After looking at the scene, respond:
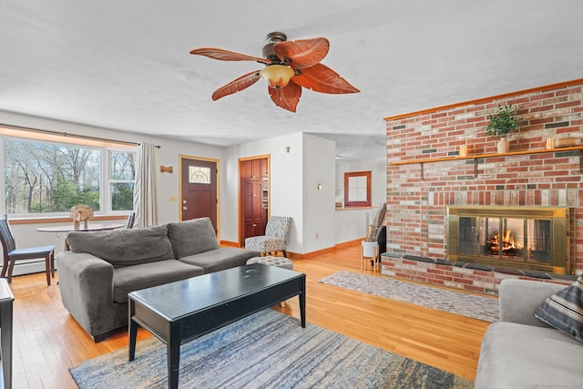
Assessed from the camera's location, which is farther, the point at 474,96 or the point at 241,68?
the point at 474,96

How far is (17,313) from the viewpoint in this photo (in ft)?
8.77

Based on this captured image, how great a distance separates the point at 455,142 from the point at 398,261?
1.75 meters

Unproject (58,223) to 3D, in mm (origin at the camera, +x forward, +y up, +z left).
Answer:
(4387, -462, 3691)

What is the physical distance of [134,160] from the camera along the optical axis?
5.38m

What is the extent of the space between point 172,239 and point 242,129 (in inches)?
91.0

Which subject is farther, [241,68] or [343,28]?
[241,68]

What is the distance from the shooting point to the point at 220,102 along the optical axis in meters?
3.45

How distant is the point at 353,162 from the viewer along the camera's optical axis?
8.94 m

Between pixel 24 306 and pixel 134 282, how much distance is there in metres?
1.54

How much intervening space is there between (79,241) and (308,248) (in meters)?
3.49

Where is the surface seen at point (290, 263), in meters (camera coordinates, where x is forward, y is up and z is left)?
(3.17, -0.79, 0.02)

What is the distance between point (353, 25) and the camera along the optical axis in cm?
189

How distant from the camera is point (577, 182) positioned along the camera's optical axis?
2.91m

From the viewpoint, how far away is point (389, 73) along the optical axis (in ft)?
8.63

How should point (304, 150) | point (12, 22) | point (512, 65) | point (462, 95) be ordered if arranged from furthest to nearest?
point (304, 150) → point (462, 95) → point (512, 65) → point (12, 22)

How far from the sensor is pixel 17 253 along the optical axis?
11.2 feet

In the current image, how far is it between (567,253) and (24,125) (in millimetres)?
7036

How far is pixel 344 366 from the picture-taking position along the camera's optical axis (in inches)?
73.0

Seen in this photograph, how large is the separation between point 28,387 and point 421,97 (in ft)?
13.7

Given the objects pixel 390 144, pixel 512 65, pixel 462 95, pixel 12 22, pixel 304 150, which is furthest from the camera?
pixel 304 150

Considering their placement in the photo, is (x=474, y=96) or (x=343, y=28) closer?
(x=343, y=28)

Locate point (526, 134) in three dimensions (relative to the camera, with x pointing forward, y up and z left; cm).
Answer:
(319, 69, -270)
